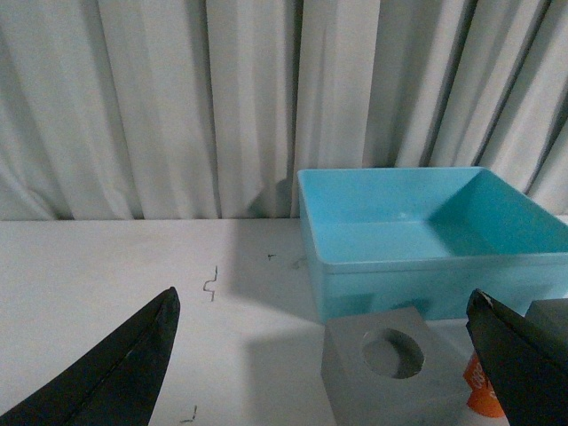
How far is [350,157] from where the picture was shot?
1.839 feet

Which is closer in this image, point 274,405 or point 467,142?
point 274,405

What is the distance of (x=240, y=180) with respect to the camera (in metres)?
0.575

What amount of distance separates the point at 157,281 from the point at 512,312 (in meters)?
0.465

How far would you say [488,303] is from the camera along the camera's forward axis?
0.091 metres

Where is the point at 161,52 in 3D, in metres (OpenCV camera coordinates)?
(-0.161, -0.217, 0.460)

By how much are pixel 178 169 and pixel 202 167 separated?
3.8 cm

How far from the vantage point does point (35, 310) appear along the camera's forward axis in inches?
17.43

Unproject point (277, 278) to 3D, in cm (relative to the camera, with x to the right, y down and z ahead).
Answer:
(-0.9, 8.3, 49.3)

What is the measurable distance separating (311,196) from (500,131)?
0.314 metres

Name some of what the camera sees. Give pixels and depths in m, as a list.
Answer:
- round-recess cube (390, 373): 0.291 m

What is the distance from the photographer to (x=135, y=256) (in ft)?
1.746

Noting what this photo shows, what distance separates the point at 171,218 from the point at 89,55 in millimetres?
274

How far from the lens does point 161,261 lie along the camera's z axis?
1.714 ft

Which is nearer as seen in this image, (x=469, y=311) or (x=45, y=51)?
(x=469, y=311)

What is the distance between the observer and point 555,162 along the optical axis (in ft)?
1.923

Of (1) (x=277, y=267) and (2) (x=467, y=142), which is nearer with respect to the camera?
(1) (x=277, y=267)

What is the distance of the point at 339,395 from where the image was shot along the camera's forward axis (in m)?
0.303
